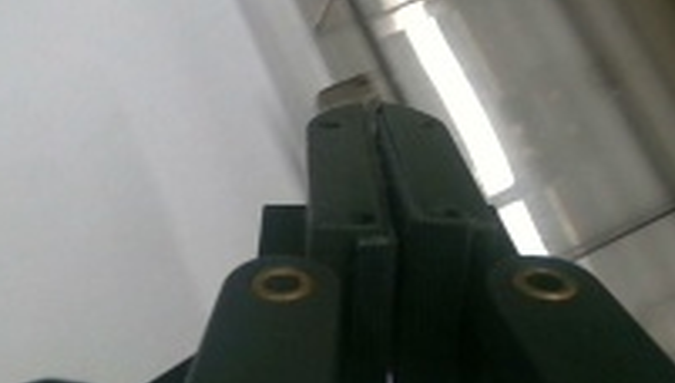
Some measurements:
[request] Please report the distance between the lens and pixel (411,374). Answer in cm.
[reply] 7.4 cm
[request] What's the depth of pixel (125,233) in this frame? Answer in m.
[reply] 0.154 m
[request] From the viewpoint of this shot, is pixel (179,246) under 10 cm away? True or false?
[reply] False
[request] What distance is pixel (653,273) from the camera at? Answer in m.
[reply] 0.180 m
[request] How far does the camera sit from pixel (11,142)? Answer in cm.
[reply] 15.3 cm
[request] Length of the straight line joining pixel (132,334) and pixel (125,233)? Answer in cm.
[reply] 2.1 cm
